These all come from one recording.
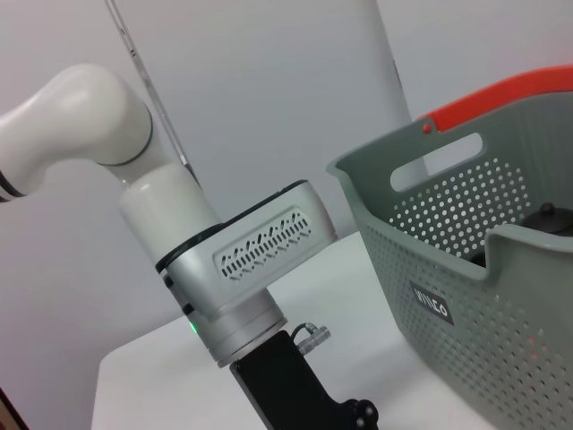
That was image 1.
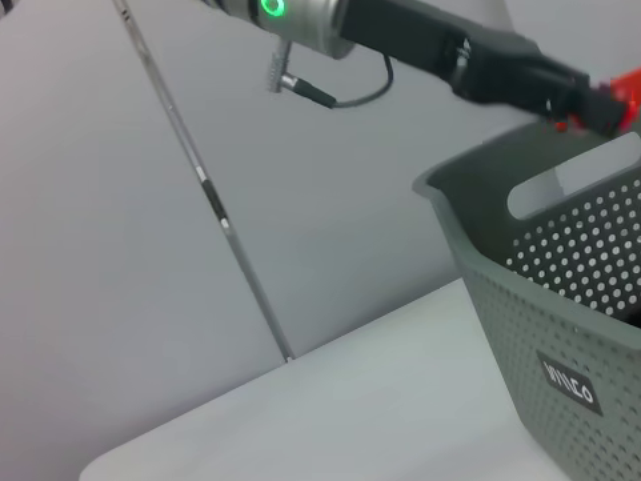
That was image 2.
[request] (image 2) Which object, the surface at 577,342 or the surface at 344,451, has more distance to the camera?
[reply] surface at 344,451
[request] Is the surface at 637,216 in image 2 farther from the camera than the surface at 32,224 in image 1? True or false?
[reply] False.
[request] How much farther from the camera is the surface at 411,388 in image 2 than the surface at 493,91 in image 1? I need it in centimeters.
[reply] 11.7
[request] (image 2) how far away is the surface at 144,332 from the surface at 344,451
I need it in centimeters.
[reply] 27.9
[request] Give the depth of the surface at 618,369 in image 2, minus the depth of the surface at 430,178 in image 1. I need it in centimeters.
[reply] -23.2
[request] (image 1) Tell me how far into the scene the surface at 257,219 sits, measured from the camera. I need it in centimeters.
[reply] 35.7
